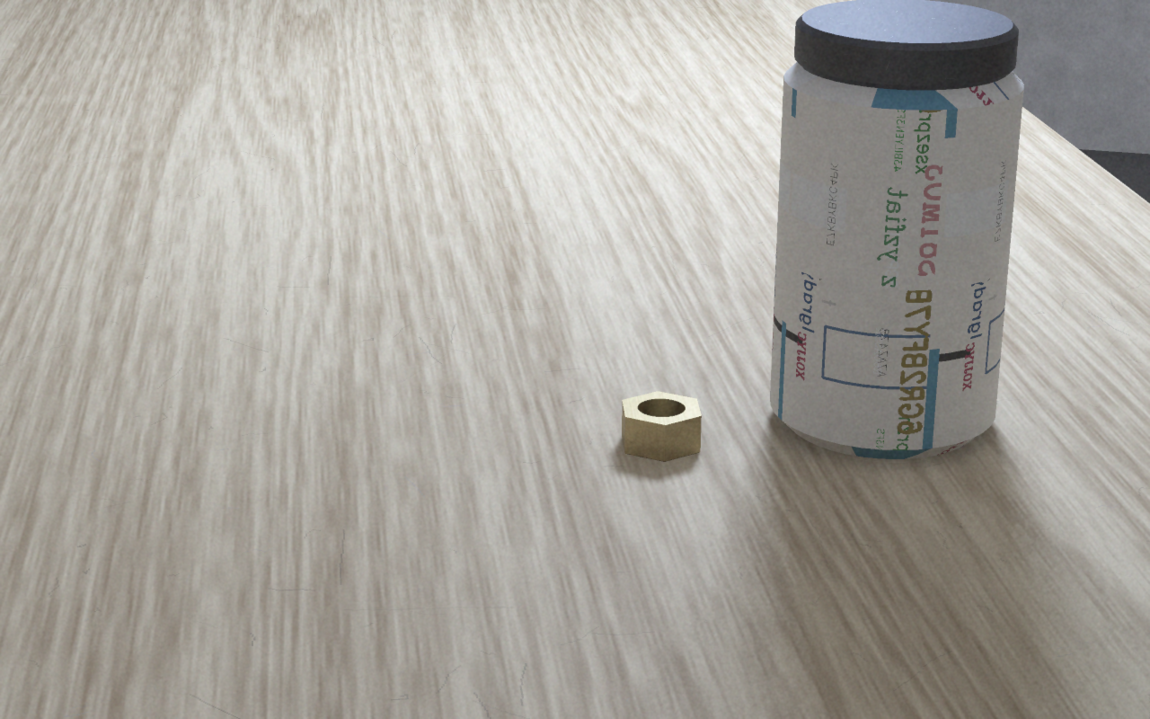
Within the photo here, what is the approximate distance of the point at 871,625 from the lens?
1.908ft

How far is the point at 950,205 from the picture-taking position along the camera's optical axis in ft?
2.14

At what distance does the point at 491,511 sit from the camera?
0.65 m

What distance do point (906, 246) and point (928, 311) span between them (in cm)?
2.4

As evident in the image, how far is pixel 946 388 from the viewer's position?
0.68 meters

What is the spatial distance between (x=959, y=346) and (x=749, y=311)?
0.529ft

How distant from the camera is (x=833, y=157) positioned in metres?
0.65

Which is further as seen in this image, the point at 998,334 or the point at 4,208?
the point at 4,208

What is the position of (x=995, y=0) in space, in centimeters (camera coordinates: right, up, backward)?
(70.8, 60.4, -344.7)

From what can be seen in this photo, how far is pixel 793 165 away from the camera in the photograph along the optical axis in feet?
2.20

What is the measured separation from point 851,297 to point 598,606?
0.14 meters

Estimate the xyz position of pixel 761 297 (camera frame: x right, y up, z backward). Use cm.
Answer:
(7.6, 2.5, -83.8)

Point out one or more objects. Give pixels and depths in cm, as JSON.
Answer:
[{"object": "nut", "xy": [661, 426], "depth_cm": 68.1}]

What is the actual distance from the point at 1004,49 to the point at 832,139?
0.06m

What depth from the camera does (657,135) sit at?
3.518 feet

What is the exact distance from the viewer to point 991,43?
0.64m

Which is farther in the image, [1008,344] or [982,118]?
[1008,344]

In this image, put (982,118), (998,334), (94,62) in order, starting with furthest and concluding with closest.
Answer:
(94,62) → (998,334) → (982,118)
